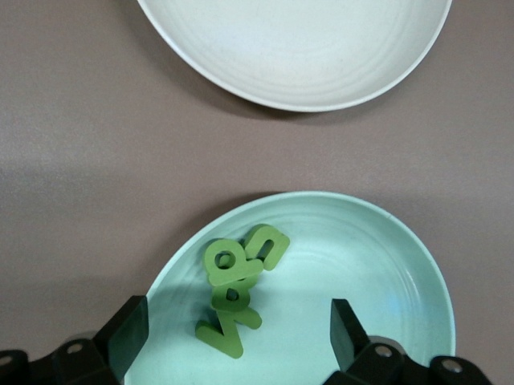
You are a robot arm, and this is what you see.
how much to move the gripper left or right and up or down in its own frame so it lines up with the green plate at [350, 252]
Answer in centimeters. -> Move the gripper 7.0 centimetres to the right and 2.2 centimetres up.
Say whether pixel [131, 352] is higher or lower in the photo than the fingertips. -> In the photo, pixel [131, 352] appears lower than the fingertips.
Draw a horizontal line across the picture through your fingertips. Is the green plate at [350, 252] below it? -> No.
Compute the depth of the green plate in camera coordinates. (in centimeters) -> 20.3 centimetres or so.
